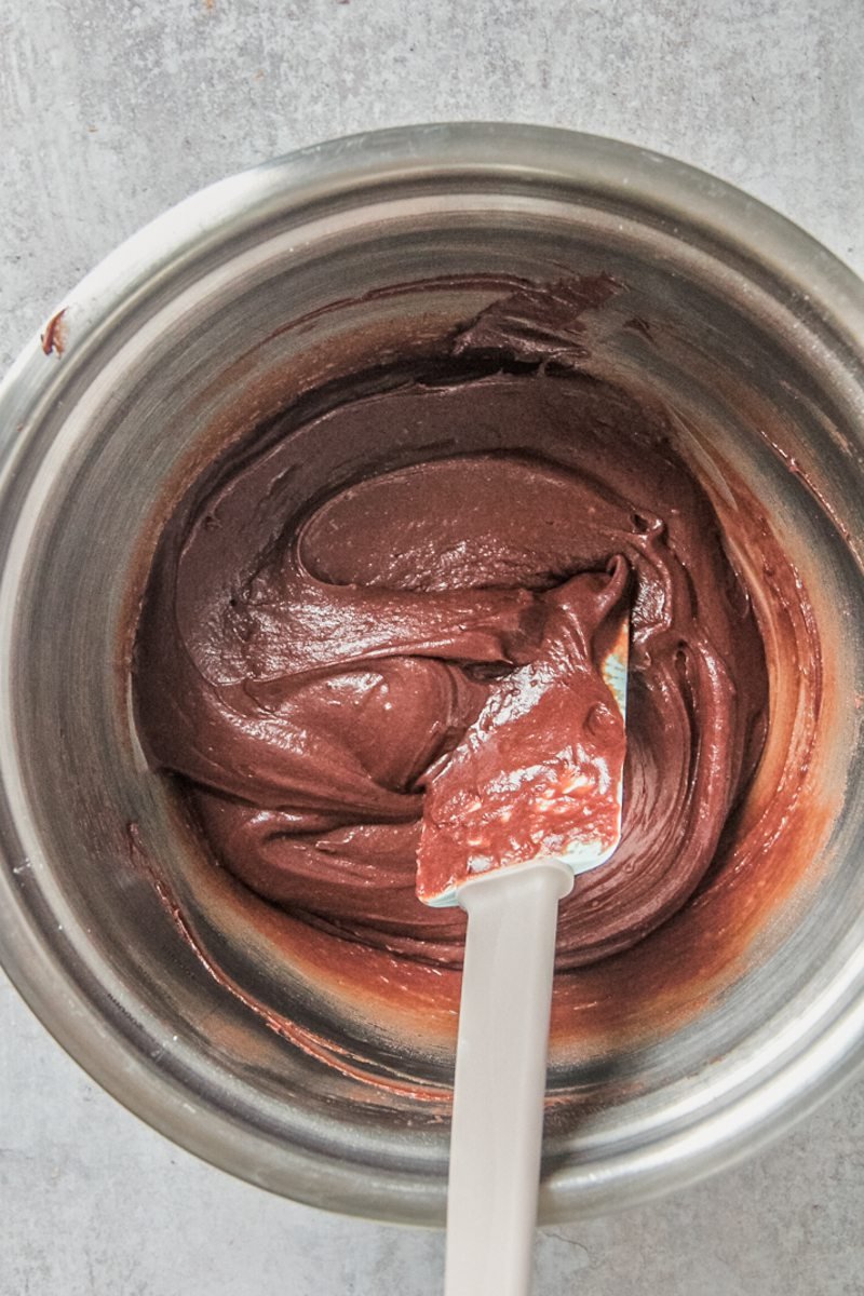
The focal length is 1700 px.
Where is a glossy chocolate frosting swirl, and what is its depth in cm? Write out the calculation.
Pixel: (430, 622)
Opposite edges: (145, 741), (715, 529)
Size in pixels = √((715 − 145)² + (741 − 529)²) = 608 px
Real size ≈ 16.5 cm
Distance = focal length × real size ÷ size in pixels = 1700 × 16.5 ÷ 608 = 46.1 cm
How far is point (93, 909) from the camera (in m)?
0.40
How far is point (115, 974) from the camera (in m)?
0.40
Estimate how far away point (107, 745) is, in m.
0.43
